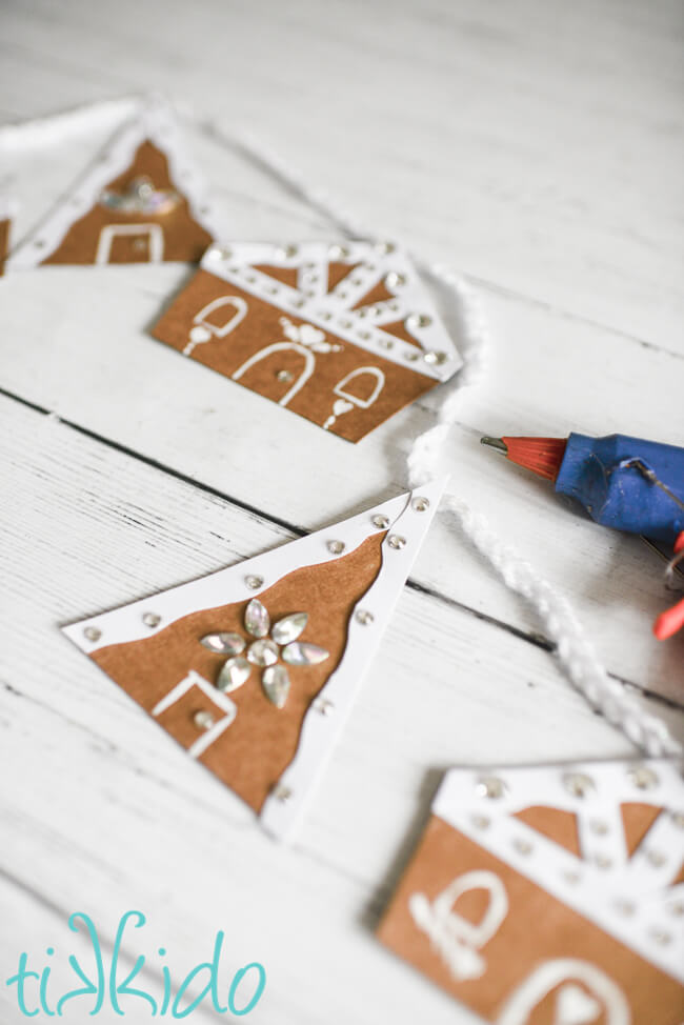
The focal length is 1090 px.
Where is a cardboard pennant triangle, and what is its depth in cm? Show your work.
Position in the image: (266, 650)
Edge pixels: (168, 729), (440, 496)
Apparent size = √((440 − 168)² + (729 − 496)²) = 358 px
True size ≈ 9.0 cm
Distance from the camera = focal length × true size / apparent size = 1090 × 9.0 / 358 = 27.4 cm
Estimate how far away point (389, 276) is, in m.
0.360
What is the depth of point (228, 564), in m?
0.293
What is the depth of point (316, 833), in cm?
25.1
